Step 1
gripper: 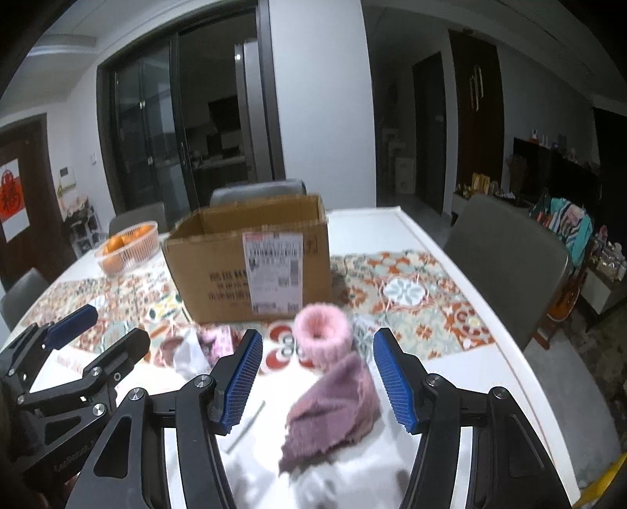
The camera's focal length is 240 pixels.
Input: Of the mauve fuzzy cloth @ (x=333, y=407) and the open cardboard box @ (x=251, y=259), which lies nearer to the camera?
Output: mauve fuzzy cloth
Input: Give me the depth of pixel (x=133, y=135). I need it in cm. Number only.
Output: 129
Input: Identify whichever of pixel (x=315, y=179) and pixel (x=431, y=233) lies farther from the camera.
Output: pixel (x=431, y=233)
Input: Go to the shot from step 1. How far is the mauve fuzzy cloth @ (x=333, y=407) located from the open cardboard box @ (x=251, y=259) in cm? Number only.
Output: 20
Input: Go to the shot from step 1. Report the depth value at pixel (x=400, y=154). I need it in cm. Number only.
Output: 323
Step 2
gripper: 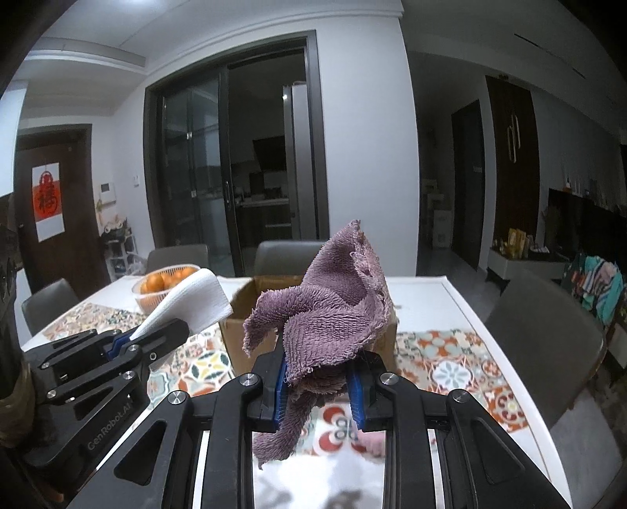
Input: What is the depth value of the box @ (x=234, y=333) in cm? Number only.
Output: 30
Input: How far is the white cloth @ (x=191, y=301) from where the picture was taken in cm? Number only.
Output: 15
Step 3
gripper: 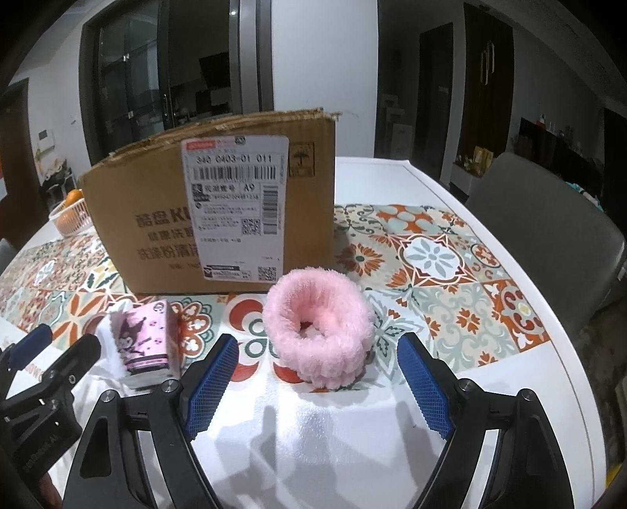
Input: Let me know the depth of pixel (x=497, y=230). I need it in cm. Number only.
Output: 35
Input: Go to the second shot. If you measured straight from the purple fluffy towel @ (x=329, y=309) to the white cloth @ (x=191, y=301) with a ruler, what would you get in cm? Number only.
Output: 10
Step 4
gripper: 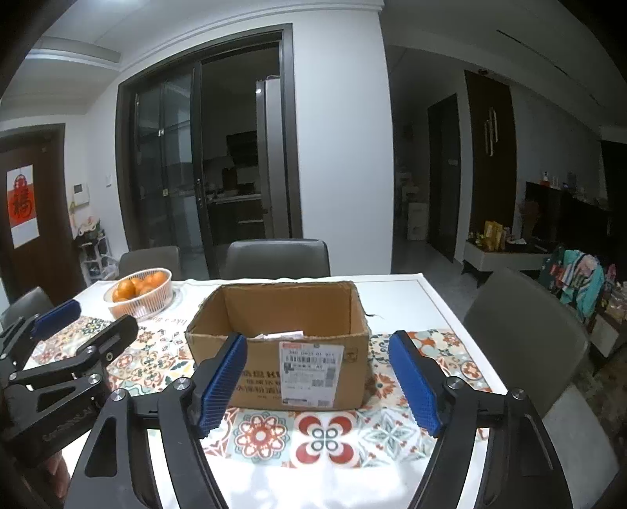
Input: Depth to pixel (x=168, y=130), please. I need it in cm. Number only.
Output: 136
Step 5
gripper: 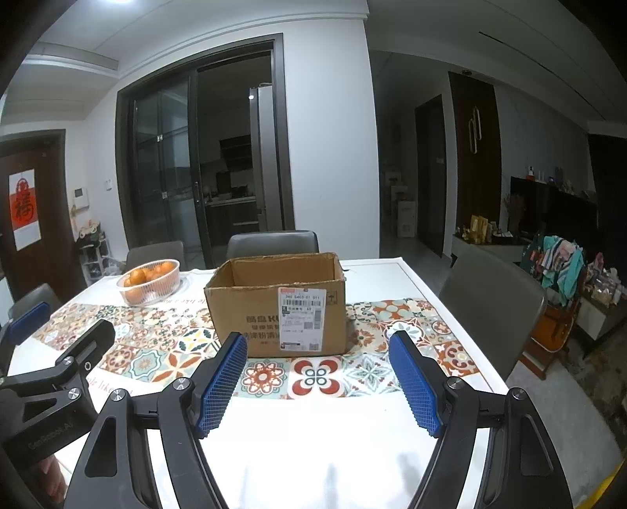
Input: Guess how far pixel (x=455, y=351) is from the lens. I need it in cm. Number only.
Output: 38
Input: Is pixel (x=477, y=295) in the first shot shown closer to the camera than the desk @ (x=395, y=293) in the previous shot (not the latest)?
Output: Yes
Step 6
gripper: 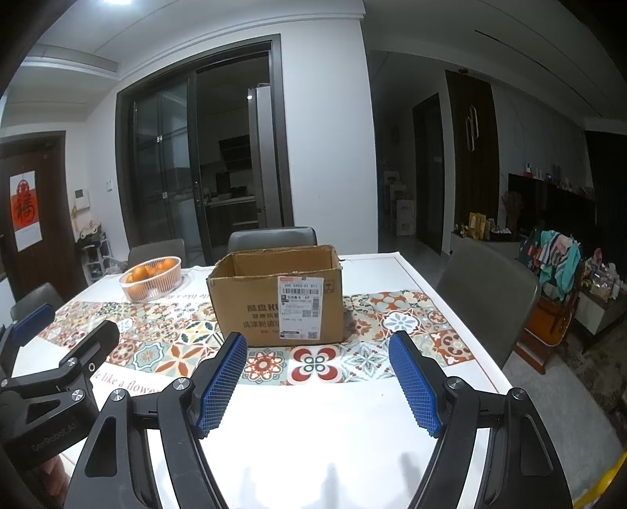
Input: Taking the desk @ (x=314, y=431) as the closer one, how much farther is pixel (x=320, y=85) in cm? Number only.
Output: 100
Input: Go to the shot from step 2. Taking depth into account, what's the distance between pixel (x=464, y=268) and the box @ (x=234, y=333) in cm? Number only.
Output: 298
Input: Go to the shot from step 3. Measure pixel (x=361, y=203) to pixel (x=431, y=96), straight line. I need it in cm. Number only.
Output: 307
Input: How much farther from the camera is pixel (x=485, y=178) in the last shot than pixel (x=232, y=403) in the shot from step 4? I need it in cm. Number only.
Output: 178
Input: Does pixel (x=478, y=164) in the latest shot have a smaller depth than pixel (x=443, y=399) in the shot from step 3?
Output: No
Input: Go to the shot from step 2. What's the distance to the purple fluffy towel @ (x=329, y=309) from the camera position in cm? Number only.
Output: 10
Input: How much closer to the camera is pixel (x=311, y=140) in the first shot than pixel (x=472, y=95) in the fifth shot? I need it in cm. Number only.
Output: 39
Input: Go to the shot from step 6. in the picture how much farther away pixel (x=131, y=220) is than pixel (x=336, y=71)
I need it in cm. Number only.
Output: 45
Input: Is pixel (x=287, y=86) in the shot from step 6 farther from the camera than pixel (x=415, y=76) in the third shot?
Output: No
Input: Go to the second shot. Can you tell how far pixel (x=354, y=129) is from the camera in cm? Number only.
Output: 128
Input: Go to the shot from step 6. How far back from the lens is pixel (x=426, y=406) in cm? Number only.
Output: 7
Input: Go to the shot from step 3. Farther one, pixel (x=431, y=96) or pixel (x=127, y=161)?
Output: pixel (x=431, y=96)
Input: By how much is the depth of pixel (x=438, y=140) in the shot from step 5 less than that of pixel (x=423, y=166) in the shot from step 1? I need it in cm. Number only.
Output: 54
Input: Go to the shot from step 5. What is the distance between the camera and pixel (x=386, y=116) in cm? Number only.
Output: 321
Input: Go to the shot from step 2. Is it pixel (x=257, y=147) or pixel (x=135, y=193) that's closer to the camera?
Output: pixel (x=135, y=193)
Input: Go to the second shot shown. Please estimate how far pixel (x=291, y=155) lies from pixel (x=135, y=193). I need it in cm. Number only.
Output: 146
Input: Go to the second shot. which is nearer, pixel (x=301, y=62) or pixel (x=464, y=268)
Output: pixel (x=301, y=62)
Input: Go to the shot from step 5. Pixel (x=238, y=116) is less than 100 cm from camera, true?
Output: No
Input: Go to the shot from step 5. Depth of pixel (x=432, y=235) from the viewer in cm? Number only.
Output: 304
